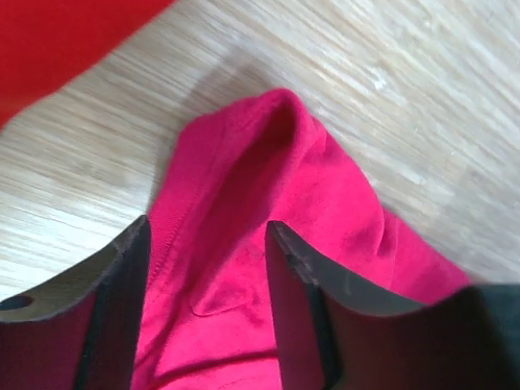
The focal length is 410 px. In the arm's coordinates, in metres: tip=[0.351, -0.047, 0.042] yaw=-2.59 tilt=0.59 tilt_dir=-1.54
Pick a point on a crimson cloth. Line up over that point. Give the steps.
Crimson cloth: at (256, 162)
Spot straight below the gripper: (194, 201)
Error right in the image: about 0.024 m
Error up in the image: about 0.017 m
Image right, in the arm's axes = (cos(yaw), sin(yaw)) = (cos(-2.59), sin(-2.59)) = (-0.852, -0.524)
Image up, in the arm's axes = (-sin(yaw), cos(yaw)) = (0.524, -0.852)
Move = error right * image right + error up * image up = 0.024 * (-0.852, -0.524) + 0.017 * (0.524, -0.852) = (-0.012, -0.027) m
Goal = tip + move = (0.351, -0.047) + (-0.012, -0.027) = (0.339, -0.074) m
Distance to move = sqrt((-0.012)^2 + (-0.027)^2) = 0.030 m
Lined up before the move (within 0.02 m)? 0.030 >= 0.02, so no
